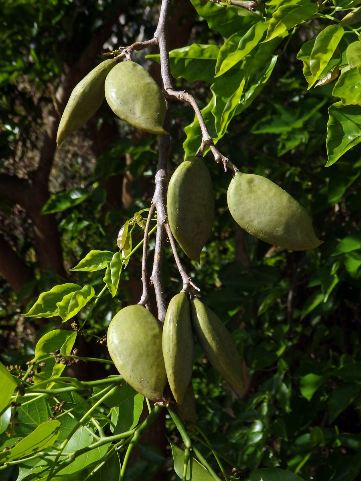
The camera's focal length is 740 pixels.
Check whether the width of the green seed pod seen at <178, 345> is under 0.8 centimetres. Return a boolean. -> false
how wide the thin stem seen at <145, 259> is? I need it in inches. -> 0.1 inches
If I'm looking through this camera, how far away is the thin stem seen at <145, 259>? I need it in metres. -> 0.510 metres
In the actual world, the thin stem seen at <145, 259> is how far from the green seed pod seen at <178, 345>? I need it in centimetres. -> 8.1 centimetres
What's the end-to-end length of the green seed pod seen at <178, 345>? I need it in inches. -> 2.6 inches
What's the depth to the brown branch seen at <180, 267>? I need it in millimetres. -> 482 millimetres
